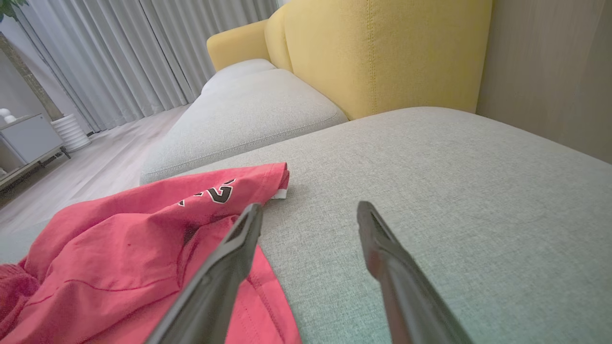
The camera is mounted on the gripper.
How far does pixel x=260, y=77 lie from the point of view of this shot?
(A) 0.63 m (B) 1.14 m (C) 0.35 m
(B)
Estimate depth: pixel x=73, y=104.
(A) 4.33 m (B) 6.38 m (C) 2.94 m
(C)
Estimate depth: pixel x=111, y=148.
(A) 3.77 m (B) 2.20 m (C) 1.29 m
(B)
